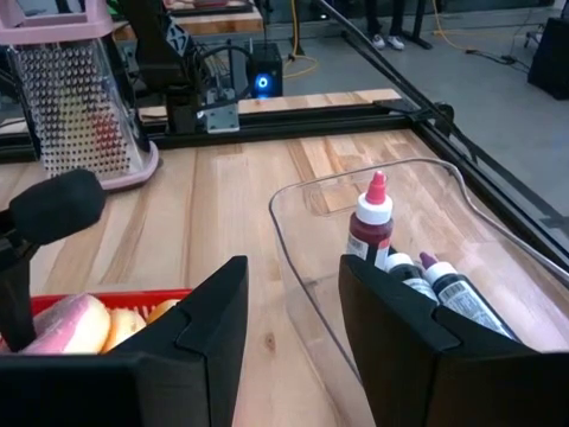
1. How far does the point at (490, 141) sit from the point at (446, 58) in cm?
176.6 centimeters
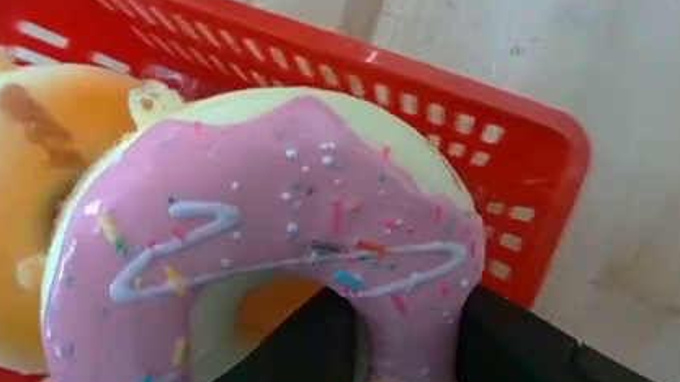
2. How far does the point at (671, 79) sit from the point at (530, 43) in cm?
4.2 centimeters
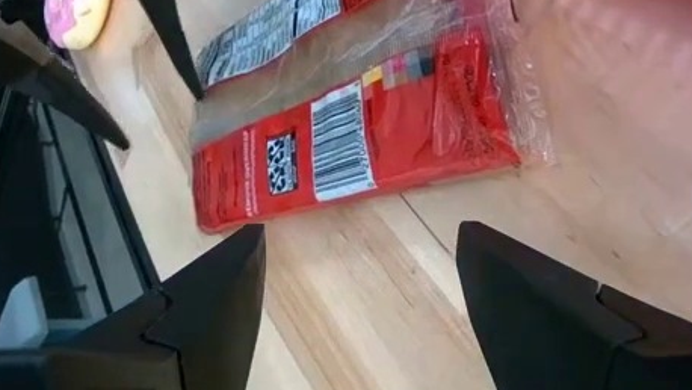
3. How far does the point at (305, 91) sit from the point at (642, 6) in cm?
11.8 centimeters
